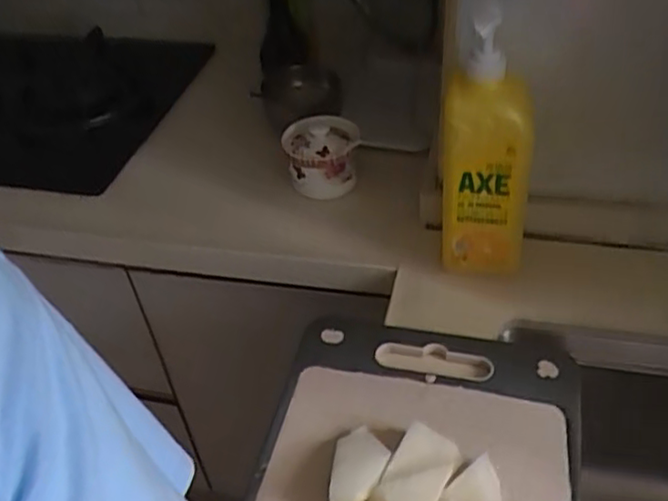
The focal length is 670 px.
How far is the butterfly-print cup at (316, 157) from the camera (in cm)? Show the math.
Opposite edges: (321, 115), (321, 200)
Real size ≈ 10.9 cm
Size in the image = 200 − 115 = 85 px
Distance from the camera = focal length × real size ÷ size in the image = 670 × 10.9 ÷ 85 = 85.9 cm
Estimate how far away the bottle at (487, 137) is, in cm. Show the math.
Opposite edges: (487, 5), (487, 273)
Real size ≈ 26.8 cm
Size in the image = 273 − 5 = 268 px
Distance from the camera = focal length × real size ÷ size in the image = 670 × 26.8 ÷ 268 = 67.0 cm
